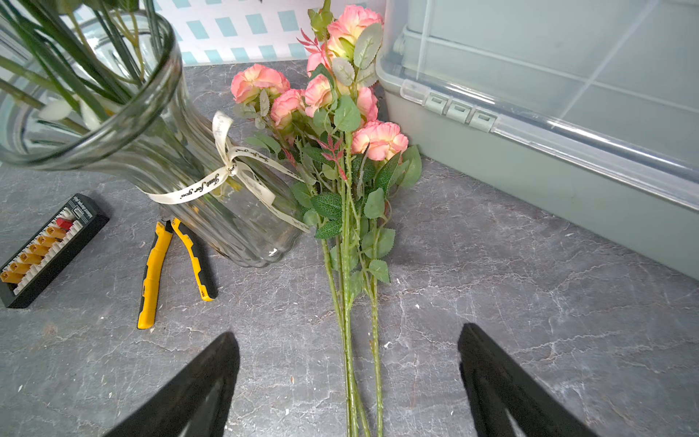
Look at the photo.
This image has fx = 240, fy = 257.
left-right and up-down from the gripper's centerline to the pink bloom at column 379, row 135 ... Right by 3.7 centimetres, then up by 3.8 centimetres
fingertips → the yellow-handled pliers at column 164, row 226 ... 33.5 centimetres
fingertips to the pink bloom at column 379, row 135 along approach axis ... 20.9 centimetres
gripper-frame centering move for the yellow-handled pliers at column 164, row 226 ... Left by 24.3 centimetres, then down by 7.5 centimetres
